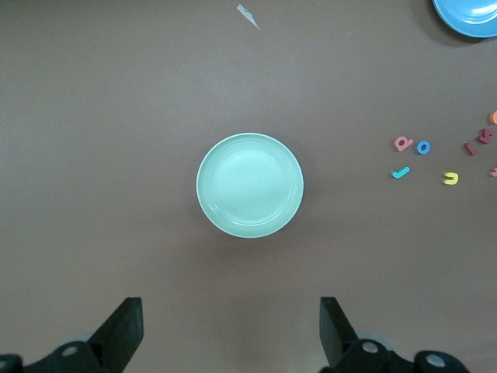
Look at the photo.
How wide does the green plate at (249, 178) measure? Approx. 19.7 centimetres
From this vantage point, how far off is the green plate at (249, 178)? Approx. 57.4 centimetres
